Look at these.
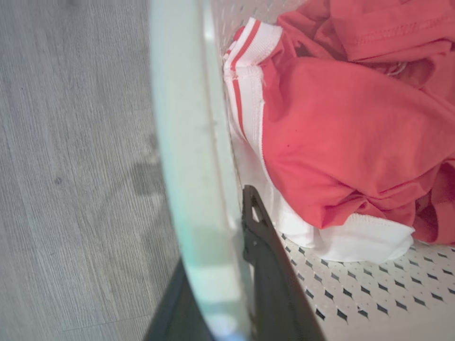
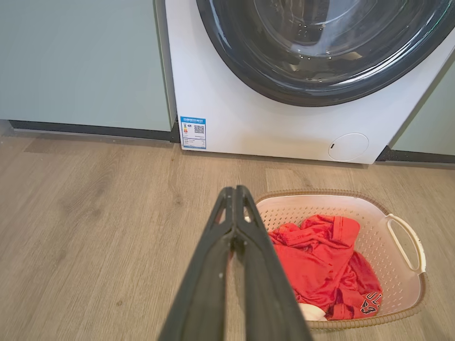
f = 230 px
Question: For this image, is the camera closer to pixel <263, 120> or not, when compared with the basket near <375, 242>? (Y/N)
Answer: N

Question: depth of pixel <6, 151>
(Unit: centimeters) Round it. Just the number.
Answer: 72

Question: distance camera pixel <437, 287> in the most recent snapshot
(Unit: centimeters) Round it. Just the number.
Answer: 49

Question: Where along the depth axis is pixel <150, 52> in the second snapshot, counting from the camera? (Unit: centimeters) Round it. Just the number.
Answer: 50

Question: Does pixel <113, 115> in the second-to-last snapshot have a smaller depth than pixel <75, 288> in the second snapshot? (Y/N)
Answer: Y

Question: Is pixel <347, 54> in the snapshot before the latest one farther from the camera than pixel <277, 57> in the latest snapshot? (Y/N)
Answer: N

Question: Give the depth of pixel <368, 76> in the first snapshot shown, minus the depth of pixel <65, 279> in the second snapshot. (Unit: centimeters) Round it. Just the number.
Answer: -35

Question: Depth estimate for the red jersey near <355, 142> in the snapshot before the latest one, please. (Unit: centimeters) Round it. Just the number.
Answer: 14

